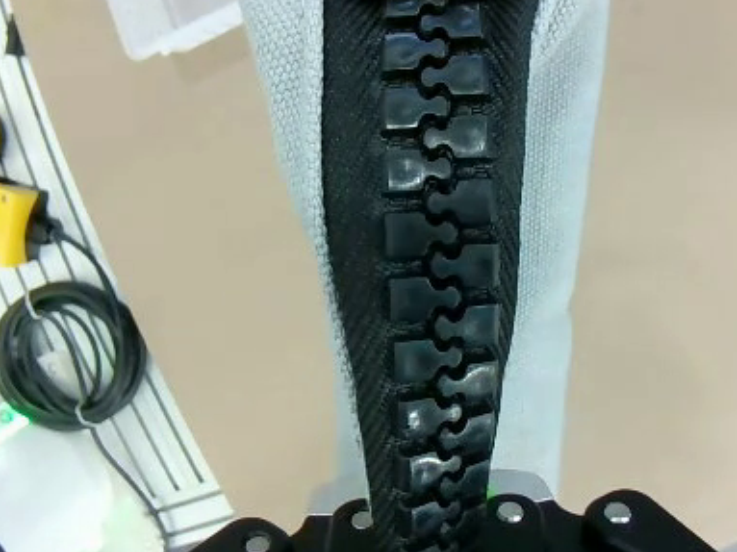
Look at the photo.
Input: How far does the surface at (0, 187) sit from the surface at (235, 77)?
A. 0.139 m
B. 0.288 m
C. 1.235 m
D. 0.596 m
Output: B
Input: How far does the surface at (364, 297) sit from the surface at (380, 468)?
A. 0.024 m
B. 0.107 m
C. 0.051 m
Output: A
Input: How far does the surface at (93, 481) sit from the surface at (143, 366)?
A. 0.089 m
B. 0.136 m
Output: B
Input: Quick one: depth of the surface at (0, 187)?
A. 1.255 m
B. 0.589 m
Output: B
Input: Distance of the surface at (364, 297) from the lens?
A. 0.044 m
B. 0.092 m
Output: B
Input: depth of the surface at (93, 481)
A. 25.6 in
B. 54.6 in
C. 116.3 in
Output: A
